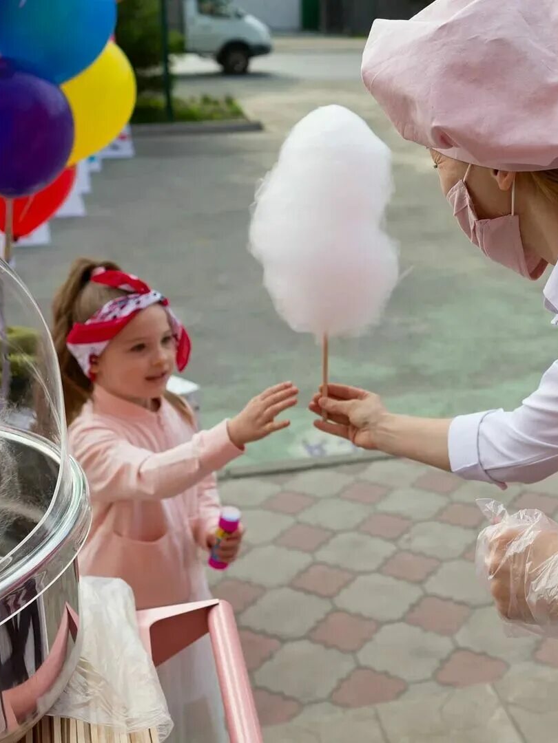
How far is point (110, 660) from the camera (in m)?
1.183
